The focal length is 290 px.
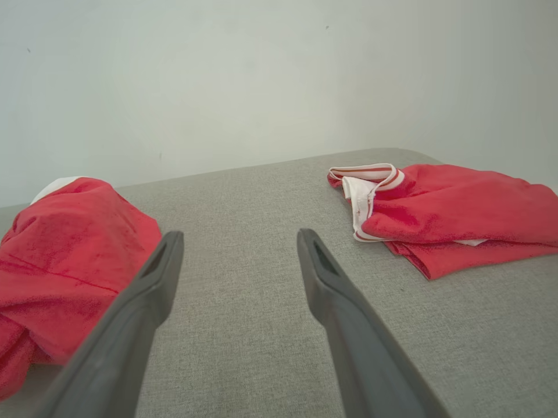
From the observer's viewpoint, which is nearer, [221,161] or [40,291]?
[40,291]

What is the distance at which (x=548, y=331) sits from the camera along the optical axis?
0.646ft

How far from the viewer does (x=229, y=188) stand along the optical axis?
0.400 m

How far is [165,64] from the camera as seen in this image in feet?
1.805

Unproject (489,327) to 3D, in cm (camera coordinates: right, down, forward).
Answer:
(14.5, 8.2, 20.1)

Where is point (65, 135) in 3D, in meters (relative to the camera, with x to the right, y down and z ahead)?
(-0.449, -0.157, 0.564)

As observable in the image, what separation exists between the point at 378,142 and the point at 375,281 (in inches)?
20.61

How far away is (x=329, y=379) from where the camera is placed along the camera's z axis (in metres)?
0.174

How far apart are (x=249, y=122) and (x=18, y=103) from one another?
0.467m

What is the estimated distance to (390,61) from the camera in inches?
24.51

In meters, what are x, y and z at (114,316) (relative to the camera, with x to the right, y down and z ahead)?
(-0.043, 0.028, 0.068)

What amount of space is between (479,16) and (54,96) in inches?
33.82

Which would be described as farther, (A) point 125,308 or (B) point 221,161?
(B) point 221,161

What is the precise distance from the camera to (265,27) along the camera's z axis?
55.8 cm

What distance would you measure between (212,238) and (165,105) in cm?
40.9

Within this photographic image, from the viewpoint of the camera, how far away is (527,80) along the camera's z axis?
68.6 centimetres

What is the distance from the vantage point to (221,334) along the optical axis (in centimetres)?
20.0

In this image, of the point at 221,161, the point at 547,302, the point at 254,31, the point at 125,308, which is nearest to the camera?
the point at 125,308

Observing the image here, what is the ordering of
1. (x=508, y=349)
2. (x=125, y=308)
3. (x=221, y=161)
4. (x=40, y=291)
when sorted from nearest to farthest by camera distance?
(x=125, y=308), (x=40, y=291), (x=508, y=349), (x=221, y=161)

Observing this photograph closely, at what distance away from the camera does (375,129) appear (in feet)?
2.228

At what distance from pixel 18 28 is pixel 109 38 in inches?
6.44

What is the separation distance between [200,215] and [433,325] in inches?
10.01
